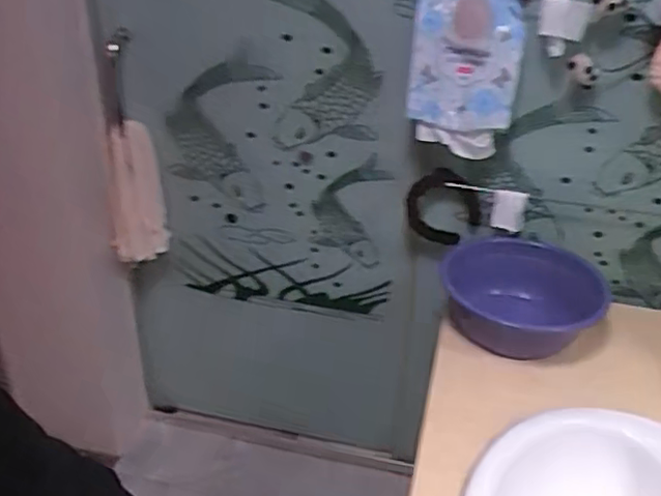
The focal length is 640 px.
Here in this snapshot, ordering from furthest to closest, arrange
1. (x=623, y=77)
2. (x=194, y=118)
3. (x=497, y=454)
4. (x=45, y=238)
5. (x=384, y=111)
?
(x=45, y=238)
(x=194, y=118)
(x=384, y=111)
(x=623, y=77)
(x=497, y=454)

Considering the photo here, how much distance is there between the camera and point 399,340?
5.555ft

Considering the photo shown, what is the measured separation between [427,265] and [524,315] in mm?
263

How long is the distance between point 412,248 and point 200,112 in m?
0.593

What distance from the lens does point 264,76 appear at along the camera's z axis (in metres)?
1.431

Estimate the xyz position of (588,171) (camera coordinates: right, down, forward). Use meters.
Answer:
(0.532, -0.158, 1.292)

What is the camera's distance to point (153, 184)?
1.593 m

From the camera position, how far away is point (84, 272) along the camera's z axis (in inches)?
75.15

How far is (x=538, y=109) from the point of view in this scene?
4.080 feet

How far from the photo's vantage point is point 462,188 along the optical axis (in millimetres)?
1372

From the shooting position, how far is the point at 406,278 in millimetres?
1567

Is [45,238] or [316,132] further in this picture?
[45,238]

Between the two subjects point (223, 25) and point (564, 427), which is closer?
point (564, 427)

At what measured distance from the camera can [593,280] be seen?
4.465 feet

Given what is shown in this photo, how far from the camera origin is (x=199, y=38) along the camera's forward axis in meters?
1.438

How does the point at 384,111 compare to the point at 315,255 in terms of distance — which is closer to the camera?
the point at 384,111

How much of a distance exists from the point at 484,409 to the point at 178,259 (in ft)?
3.192

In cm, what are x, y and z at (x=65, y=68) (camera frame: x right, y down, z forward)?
(-61.3, -41.6, 153.0)

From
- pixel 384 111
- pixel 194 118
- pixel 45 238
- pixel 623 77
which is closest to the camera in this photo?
pixel 623 77

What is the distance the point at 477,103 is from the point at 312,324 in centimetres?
83.7

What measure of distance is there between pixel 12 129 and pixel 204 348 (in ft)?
2.570

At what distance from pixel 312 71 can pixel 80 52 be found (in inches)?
21.80

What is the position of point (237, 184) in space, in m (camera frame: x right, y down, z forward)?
(-0.226, -0.155, 1.589)
